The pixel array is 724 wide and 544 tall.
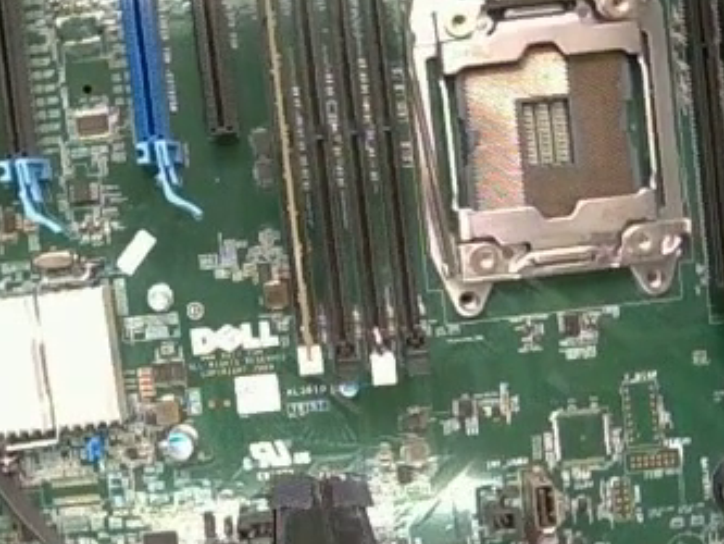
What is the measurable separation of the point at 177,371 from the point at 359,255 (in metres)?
0.066

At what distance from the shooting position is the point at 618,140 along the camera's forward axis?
0.263 m

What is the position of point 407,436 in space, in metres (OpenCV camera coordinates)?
(0.014, 0.050, 0.268)

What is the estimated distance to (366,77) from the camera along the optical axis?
257 mm

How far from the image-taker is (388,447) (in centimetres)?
26.8

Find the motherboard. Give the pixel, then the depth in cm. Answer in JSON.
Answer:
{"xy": [229, 347], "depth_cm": 26.1}

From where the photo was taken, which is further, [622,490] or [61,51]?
[622,490]

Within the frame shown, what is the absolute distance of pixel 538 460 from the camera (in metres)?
0.272

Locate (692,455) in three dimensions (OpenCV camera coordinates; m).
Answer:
(0.101, 0.056, 0.275)

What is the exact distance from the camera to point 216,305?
26.1 centimetres

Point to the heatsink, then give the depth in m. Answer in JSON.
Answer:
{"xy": [42, 364], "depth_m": 0.250}

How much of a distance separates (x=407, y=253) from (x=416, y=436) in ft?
0.187

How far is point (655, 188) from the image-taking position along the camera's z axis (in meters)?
0.264

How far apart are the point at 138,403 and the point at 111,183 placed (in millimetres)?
69

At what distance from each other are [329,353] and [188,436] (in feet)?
0.167

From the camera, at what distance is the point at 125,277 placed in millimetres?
258

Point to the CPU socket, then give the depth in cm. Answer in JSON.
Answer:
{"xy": [553, 140], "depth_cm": 26.3}

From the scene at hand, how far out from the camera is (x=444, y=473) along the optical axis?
0.270m
